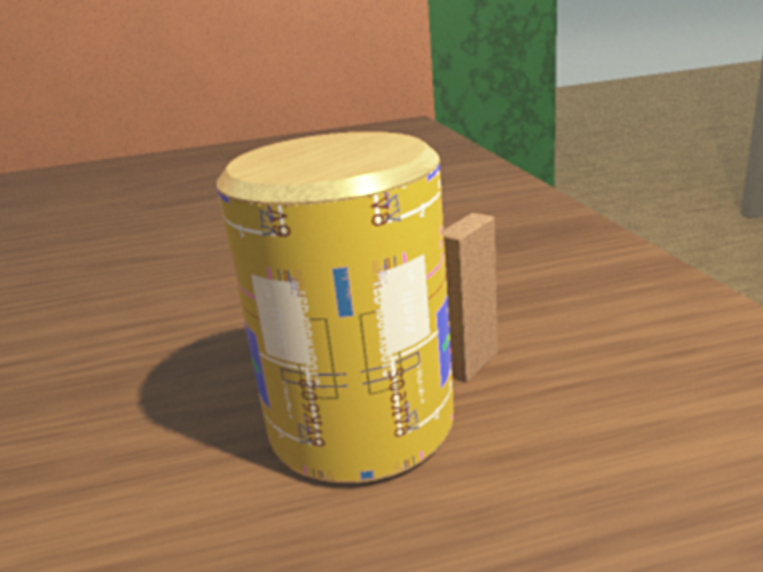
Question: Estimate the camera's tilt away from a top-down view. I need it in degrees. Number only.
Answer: 64

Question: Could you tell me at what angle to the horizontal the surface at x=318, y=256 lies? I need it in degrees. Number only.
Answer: 90

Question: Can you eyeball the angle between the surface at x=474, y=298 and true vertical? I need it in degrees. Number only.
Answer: 0

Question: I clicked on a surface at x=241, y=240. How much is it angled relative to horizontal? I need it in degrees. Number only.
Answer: 90

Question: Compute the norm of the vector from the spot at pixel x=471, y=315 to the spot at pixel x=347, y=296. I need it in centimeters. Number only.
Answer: 9

